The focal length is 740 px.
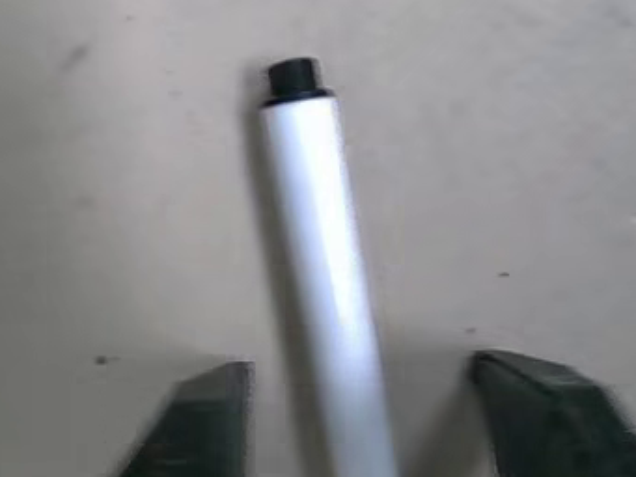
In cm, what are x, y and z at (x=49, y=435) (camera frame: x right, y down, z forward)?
(-4.1, 3.0, 10.9)

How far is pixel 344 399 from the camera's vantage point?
99mm

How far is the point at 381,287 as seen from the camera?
10.2 cm

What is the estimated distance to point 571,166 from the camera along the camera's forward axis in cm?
9.9

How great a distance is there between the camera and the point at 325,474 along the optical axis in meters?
0.11

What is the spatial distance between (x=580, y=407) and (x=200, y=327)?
2.03 inches

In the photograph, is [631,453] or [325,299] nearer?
[631,453]

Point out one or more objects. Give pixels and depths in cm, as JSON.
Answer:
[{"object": "white marker", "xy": [332, 330], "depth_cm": 9.8}]

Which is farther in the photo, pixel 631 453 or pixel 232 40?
pixel 232 40

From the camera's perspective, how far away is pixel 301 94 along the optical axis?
96mm

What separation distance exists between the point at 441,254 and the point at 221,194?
3.1 centimetres

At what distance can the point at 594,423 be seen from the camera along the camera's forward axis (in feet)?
0.27

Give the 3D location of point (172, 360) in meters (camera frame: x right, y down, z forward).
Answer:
(-0.021, 0.018, 0.106)

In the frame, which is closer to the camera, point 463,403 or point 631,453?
point 631,453

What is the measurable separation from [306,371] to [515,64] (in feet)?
0.16

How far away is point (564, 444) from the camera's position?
0.08 metres

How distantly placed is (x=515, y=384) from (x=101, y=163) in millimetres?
64

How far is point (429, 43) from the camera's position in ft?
0.32
